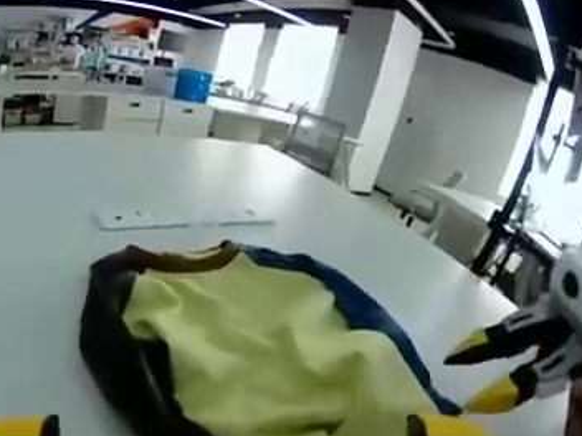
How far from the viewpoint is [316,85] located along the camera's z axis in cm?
546.9

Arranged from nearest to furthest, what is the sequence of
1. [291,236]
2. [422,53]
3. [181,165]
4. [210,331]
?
[210,331], [291,236], [181,165], [422,53]

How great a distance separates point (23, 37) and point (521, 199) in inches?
273.83

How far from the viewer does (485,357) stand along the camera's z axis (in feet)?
0.821

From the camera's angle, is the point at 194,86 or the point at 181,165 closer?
the point at 181,165

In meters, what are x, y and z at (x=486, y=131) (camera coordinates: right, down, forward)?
(2.725, -1.279, 4.166)

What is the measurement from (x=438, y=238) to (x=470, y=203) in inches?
14.88

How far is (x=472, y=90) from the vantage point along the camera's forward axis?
4.250m

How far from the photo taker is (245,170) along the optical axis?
85.2 centimetres

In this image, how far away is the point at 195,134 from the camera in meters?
2.504

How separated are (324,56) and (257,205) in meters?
5.469

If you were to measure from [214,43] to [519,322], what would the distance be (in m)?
7.348

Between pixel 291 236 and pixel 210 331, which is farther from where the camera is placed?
pixel 291 236

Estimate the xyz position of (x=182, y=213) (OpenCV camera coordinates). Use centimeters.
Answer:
(-16.3, -0.9, 51.0)

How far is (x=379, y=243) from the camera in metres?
0.680

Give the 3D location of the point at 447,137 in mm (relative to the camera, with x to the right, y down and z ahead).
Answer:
(2247, -1198, 4547)

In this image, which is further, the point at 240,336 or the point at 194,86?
the point at 194,86

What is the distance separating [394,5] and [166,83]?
3085mm

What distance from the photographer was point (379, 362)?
0.239 m

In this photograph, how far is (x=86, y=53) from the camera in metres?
4.858

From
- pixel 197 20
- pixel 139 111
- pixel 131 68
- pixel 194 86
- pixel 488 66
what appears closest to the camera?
pixel 139 111

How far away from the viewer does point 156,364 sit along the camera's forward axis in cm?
20.1

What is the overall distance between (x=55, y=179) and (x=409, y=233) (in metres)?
0.783
